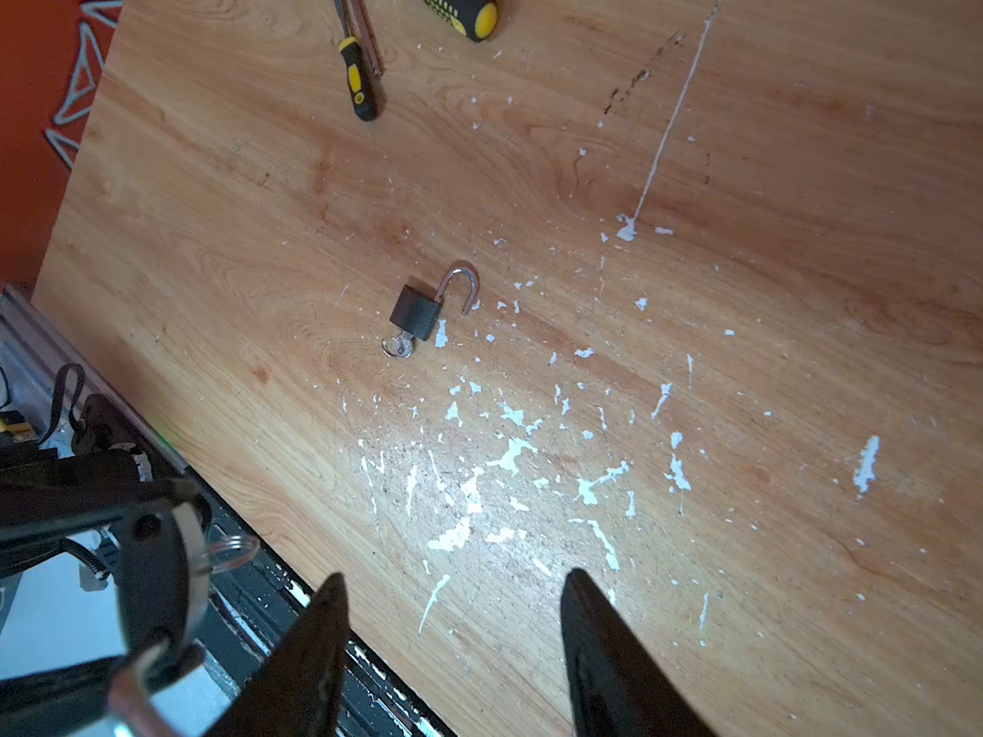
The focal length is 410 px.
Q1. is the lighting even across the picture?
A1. no, there's a bright glare near the lower middle and the edges look dimmer.

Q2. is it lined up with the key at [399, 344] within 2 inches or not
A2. No.

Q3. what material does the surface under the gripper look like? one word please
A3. wood

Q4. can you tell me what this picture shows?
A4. a robot gripper is over a scratched wood-look surface with an open padlock on it and some black and yellow handled tools near the top.

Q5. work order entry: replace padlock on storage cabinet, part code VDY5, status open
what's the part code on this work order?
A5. the part code is VDY5.

